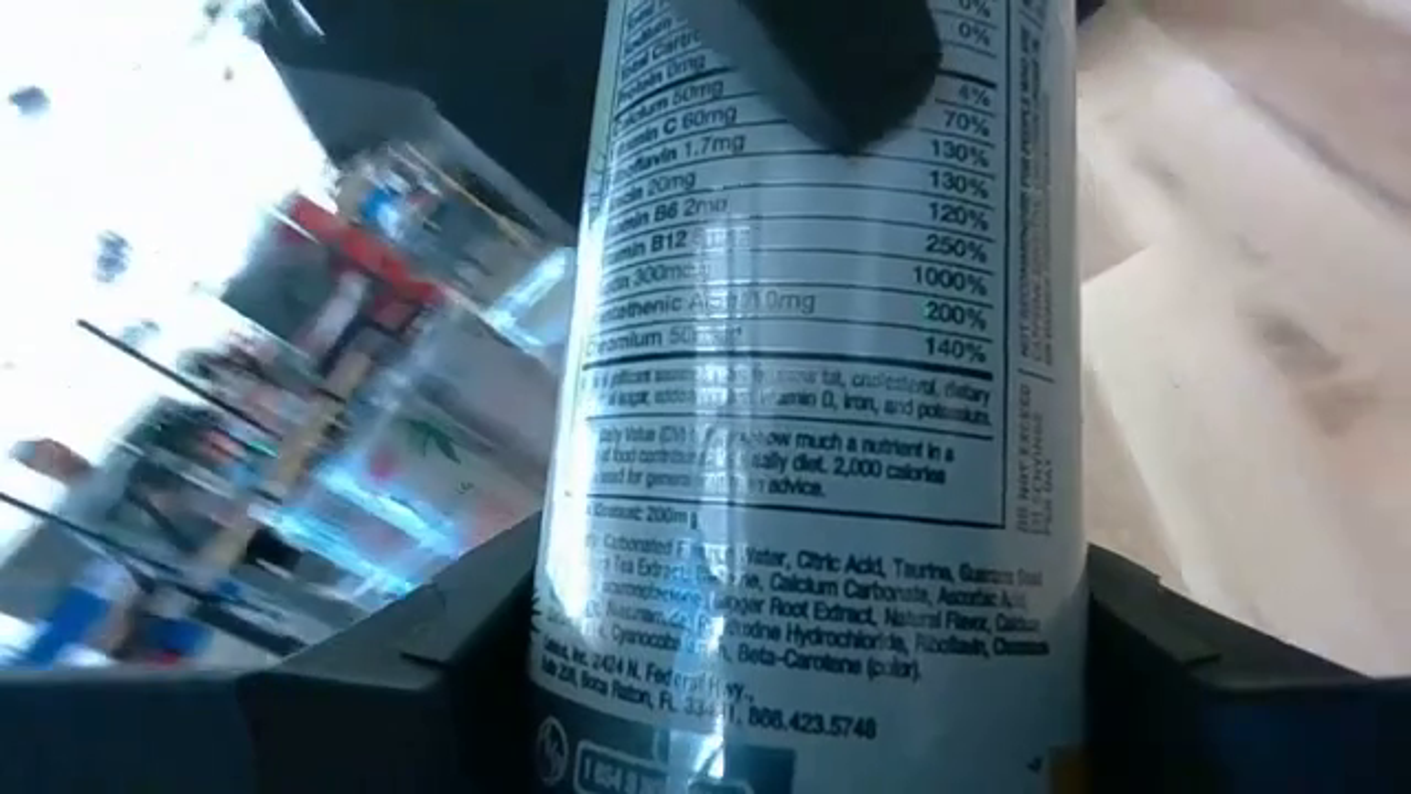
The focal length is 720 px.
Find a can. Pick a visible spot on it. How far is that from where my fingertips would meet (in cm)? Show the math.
Where the fingertips would meet: pixel (776, 528), depth: about 11.0 cm
Can: pixel (810, 596), depth: about 5.2 cm
Forward = object depth - fingertip depth = 5.2 - 11.0 = -5.8 cm
Right of the fingertips: about -0.3 cm
Down from the fingertips: about -0.5 cm
Distance = sqrt(forward^2 + right^2 + down^2) = sqrt((-5.8)^2 + (-0.3)^2 + (-0.5)^2) = 5.8 cm
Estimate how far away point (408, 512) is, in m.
0.363
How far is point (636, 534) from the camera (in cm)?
5.4
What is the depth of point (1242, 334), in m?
0.219
